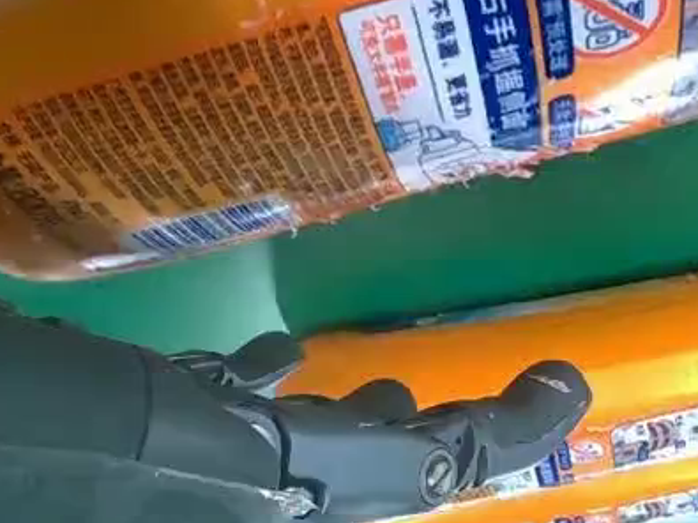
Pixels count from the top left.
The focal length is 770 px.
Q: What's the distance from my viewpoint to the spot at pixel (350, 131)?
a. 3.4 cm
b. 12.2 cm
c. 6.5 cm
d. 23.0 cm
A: b
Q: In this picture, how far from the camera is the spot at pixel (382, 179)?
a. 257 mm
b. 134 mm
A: b
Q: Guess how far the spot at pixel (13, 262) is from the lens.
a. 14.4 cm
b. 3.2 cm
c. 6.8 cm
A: a
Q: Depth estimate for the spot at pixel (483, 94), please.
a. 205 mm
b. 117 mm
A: b
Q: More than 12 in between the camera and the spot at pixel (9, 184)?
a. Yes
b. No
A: b
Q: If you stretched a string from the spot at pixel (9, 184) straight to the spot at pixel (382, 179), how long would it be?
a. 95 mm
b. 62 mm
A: b
